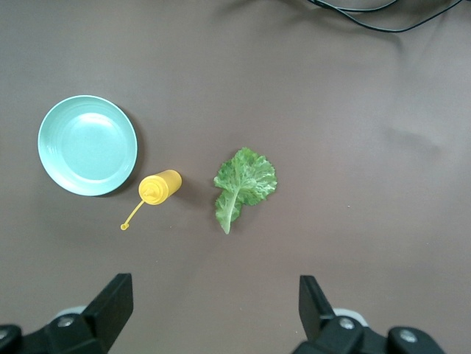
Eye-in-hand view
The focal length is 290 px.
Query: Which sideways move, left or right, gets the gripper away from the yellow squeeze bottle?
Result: right
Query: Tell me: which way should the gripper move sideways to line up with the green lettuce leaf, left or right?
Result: right
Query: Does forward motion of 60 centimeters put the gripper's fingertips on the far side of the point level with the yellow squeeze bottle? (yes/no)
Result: yes
